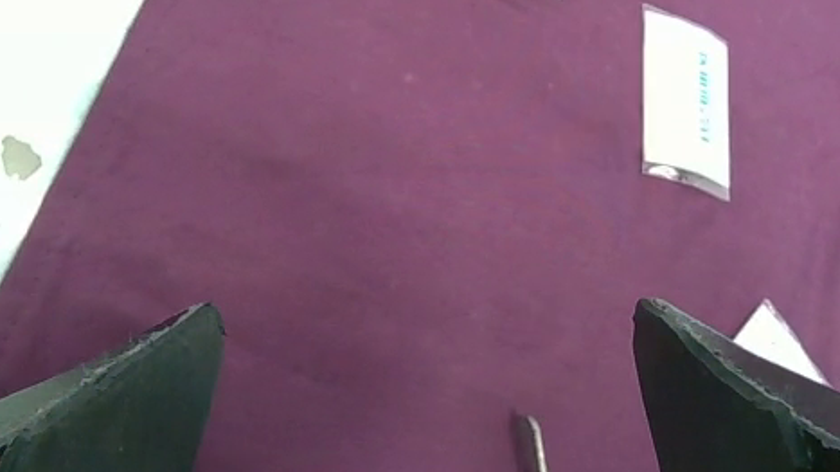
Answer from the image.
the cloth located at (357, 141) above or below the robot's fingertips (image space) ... Above
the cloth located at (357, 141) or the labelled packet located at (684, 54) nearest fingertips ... The cloth
